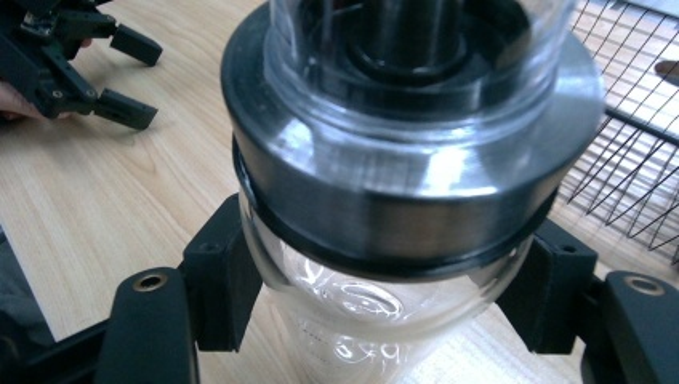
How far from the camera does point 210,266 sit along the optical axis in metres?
0.069

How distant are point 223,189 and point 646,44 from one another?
1.470 ft

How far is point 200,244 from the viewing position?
0.072m

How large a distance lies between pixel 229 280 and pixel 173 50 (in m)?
0.372

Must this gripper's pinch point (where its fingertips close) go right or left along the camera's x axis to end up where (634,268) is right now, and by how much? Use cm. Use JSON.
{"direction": "right", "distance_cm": 17.5}

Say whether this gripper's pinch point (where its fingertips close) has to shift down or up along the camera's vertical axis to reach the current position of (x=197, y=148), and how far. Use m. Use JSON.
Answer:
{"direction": "up", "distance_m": 0.042}

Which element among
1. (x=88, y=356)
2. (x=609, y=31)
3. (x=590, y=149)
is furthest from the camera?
(x=609, y=31)

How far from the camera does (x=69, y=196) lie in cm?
25.5

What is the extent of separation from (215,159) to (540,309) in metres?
0.250

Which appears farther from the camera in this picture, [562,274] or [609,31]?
[609,31]

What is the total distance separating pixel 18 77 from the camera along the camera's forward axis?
237 mm

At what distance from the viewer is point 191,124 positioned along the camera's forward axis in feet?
0.979

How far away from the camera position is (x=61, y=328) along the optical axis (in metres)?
0.198

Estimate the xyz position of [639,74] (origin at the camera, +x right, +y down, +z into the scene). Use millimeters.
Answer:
(290, -113, 334)

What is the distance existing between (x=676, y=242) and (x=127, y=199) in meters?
0.376

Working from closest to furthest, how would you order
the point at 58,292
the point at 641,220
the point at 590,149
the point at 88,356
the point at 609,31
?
the point at 88,356 → the point at 58,292 → the point at 641,220 → the point at 590,149 → the point at 609,31

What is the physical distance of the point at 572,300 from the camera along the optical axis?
7.3 cm

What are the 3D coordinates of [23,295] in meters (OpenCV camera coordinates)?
(-0.223, 0.073, 0.244)

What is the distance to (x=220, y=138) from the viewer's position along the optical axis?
0.288 meters

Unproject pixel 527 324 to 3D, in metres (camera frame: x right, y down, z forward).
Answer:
(0.043, 0.030, 0.078)

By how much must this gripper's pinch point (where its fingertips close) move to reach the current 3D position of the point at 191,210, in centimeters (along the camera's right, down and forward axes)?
(-11.3, 0.7, 13.4)

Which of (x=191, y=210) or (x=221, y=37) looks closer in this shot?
(x=191, y=210)

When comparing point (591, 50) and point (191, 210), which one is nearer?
point (191, 210)

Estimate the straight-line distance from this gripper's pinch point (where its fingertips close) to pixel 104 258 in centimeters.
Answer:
20.0

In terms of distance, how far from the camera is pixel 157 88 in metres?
0.328

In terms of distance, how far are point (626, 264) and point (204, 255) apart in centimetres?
25.7

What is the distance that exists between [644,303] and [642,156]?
0.284 meters
